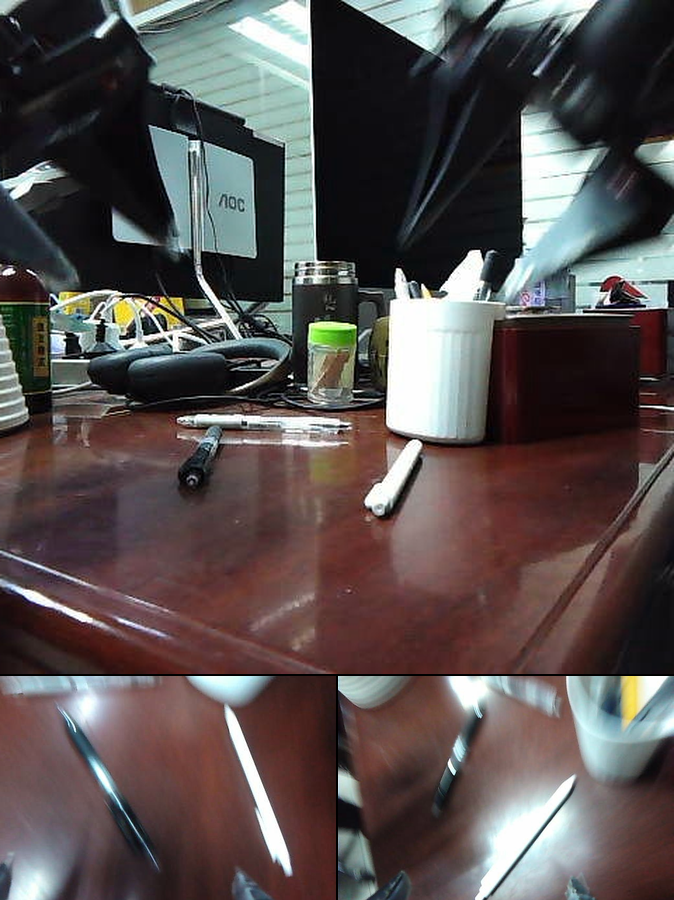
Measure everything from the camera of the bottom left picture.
From the camera, how far is the black pen at (108, 790)? Answer: approximately 23.1 cm
Tell me if the black pen at (108, 790) is further right than the fingers. Answer: no
